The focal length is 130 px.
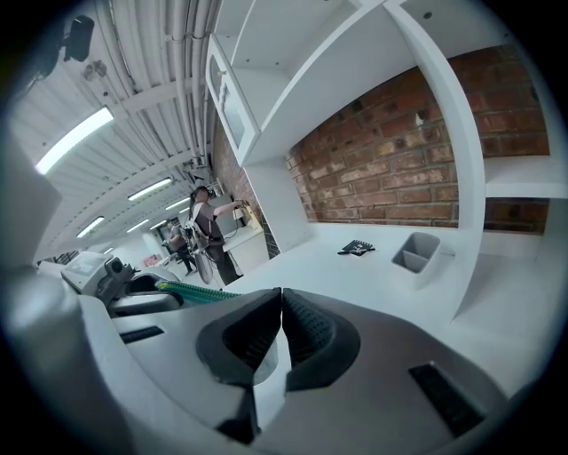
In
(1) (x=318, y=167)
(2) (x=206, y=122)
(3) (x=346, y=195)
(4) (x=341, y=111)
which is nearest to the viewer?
(4) (x=341, y=111)

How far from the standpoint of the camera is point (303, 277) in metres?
0.472

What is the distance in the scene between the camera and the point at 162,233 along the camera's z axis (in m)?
3.447

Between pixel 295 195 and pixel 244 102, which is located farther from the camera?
pixel 295 195

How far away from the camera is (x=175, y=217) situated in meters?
3.661

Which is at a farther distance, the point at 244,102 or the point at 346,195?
the point at 346,195

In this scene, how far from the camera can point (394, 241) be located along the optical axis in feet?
1.228

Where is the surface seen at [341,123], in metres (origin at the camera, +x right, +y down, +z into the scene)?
(0.223, -0.396, 0.424)

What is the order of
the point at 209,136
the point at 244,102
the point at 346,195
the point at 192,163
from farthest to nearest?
1. the point at 192,163
2. the point at 209,136
3. the point at 346,195
4. the point at 244,102

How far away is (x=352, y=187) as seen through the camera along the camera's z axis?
53.2 cm

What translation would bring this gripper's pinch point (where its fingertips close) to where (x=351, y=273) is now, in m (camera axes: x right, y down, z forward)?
(0.223, 0.099, 0.280)

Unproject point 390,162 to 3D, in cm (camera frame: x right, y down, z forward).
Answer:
(36.1, -21.3, 35.8)

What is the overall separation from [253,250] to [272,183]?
1017mm

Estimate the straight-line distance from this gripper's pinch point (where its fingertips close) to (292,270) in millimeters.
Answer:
462

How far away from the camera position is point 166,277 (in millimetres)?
140

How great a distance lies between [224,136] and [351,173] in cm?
177.7

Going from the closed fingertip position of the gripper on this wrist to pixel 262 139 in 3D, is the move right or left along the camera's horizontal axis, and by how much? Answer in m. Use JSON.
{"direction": "left", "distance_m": 0.067}

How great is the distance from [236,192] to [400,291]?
95.50 inches

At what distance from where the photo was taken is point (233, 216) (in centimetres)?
256.8

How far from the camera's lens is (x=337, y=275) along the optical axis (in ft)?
1.331

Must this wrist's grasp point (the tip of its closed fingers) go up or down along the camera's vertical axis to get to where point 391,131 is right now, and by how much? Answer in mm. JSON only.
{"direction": "up", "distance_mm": 349}

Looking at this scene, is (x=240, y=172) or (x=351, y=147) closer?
(x=351, y=147)

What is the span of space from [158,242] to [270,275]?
4.799 metres

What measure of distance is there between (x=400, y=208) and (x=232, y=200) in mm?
2855

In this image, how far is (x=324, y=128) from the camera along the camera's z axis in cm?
49.4

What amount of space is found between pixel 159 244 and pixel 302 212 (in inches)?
190.50

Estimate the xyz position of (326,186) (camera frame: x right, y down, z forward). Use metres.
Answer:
(0.215, -0.199, 0.652)
